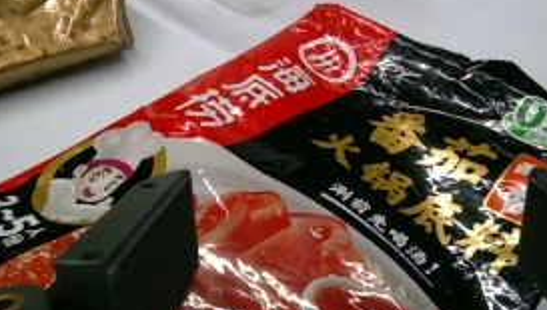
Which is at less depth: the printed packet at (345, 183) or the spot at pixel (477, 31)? The printed packet at (345, 183)
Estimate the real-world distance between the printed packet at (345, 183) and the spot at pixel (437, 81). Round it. Approx. 7 cm
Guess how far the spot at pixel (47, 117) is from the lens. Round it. Approx. 21 cm
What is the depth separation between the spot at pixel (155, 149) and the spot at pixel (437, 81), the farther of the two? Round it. Approx. 3 cm
